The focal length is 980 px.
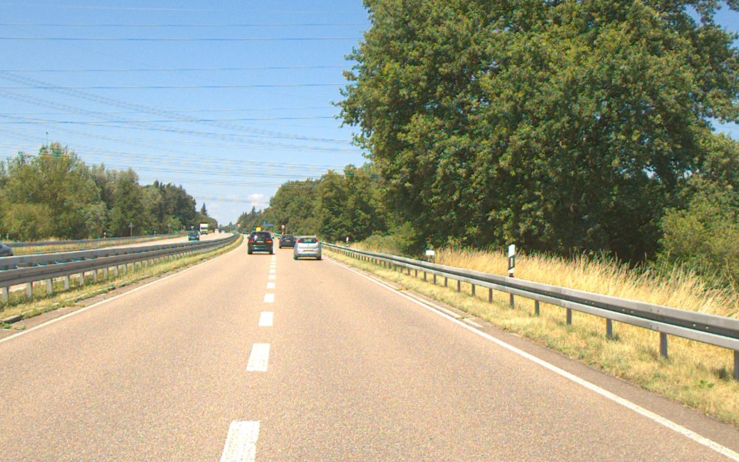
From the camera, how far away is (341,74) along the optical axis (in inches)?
2120

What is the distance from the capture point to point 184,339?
1447cm

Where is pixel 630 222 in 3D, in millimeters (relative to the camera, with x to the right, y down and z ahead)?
(11352, -356, 43266)

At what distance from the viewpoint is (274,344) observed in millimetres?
14139

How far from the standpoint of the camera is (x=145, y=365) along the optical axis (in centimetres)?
1158

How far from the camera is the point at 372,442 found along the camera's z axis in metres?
7.37

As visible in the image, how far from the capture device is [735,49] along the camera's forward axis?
138 ft

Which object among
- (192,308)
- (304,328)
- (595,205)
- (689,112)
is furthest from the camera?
(595,205)

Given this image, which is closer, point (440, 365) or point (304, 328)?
point (440, 365)

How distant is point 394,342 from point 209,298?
10709 millimetres

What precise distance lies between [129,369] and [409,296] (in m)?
15.0

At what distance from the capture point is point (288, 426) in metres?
7.96

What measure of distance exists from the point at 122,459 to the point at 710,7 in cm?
3736

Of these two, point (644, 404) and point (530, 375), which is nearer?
point (644, 404)

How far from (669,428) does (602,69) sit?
2930 centimetres

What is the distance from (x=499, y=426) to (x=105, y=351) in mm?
6589

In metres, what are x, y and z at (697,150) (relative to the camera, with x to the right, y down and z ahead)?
(12.38, -2.88, 37.63)

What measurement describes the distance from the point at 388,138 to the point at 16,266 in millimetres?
23950

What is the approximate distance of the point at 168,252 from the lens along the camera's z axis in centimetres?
4744

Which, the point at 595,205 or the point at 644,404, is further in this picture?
the point at 595,205

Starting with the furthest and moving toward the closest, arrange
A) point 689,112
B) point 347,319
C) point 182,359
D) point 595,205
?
point 595,205, point 689,112, point 347,319, point 182,359

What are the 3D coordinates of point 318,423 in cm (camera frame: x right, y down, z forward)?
(-42, 151, 807)

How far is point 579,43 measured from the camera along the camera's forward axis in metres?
38.6
